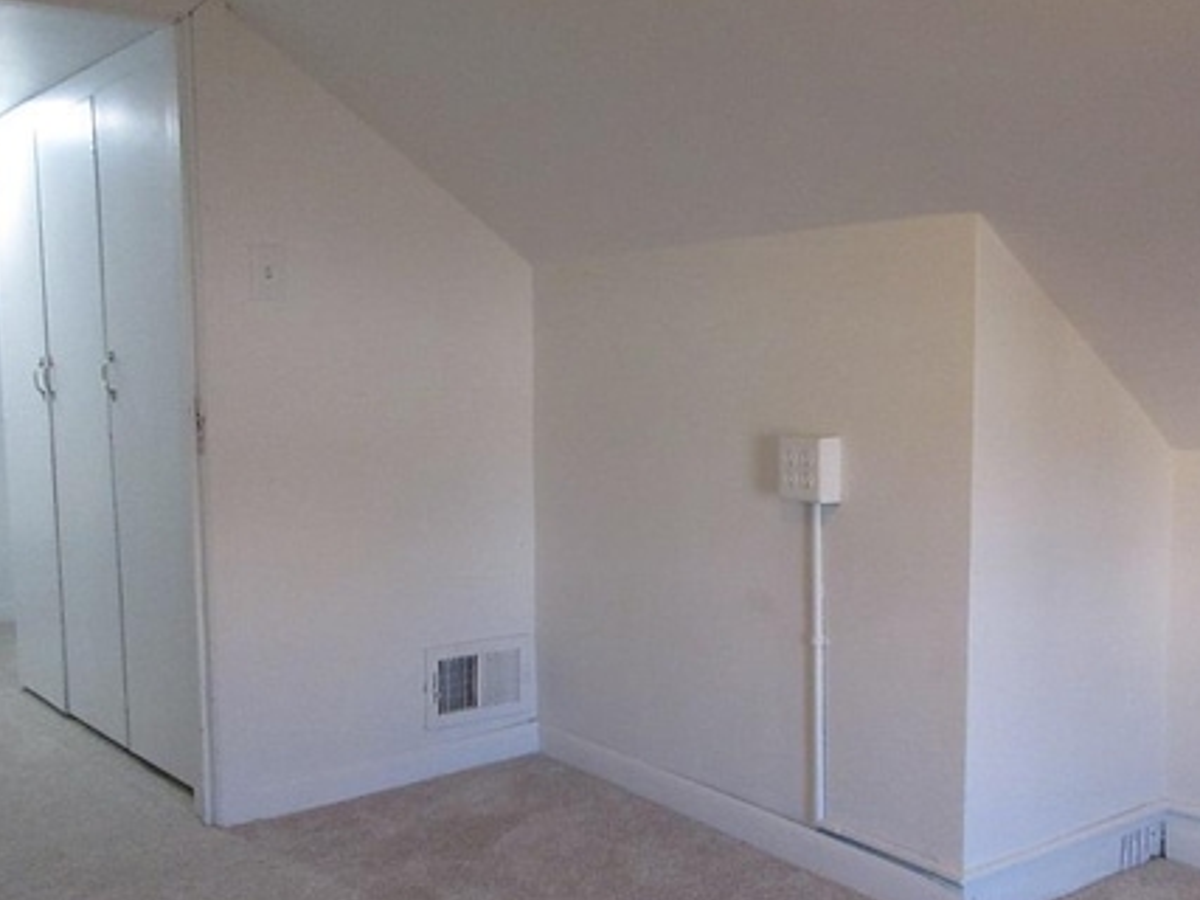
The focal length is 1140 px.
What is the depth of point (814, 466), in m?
2.443
